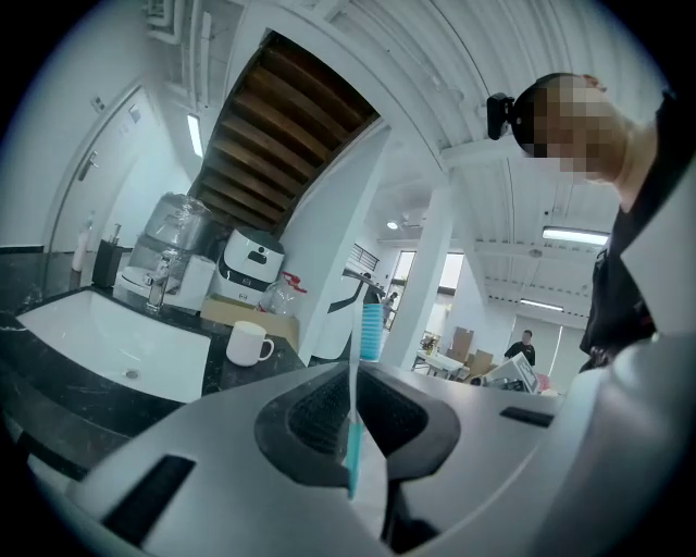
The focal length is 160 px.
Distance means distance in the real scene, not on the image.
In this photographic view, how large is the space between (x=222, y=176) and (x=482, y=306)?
7.493 meters

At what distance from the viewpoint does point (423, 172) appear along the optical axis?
151.3 cm

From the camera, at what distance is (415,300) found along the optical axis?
4.645 ft

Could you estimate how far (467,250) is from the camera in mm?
2583

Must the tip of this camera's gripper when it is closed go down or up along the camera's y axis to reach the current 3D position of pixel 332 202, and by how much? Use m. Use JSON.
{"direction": "up", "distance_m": 0.740}

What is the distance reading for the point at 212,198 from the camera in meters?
1.729

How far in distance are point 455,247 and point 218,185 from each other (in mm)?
6994

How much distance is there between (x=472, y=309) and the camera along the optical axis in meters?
5.075

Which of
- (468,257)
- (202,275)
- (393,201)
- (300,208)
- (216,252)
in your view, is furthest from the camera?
(393,201)

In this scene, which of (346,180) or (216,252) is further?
(216,252)

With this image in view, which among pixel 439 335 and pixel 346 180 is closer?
pixel 346 180

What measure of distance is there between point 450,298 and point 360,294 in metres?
5.751

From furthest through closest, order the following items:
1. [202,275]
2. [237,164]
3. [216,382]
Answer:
[237,164] > [202,275] > [216,382]

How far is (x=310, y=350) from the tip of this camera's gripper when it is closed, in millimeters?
997

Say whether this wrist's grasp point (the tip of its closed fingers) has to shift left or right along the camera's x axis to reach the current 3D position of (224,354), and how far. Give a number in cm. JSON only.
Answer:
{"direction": "left", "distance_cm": 33.7}

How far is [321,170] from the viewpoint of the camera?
1.667 m

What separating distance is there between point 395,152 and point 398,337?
1656 millimetres

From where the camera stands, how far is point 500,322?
427.3 cm

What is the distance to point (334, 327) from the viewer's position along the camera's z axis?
1376mm

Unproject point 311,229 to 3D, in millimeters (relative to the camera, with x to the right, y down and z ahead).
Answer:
(-368, -479, 1519)

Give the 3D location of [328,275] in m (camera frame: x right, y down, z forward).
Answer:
(-0.128, -0.018, 0.996)

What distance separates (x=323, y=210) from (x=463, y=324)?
614.4 cm

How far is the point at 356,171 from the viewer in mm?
1303

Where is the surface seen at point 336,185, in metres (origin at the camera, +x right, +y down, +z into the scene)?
(-0.132, -0.935, 1.511)

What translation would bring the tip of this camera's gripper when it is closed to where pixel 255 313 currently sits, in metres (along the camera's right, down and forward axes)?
(-0.542, 0.145, 0.730)

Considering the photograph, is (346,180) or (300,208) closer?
(346,180)

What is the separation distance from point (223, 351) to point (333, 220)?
1115mm
